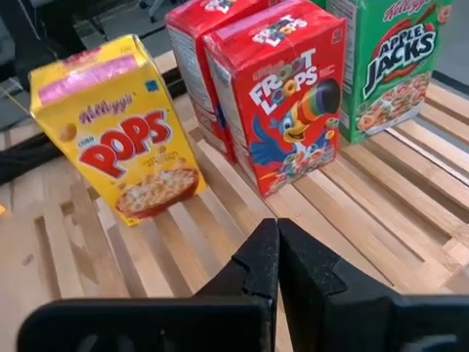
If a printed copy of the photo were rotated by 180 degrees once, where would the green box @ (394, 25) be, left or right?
Left
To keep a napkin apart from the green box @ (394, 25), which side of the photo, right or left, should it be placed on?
Left
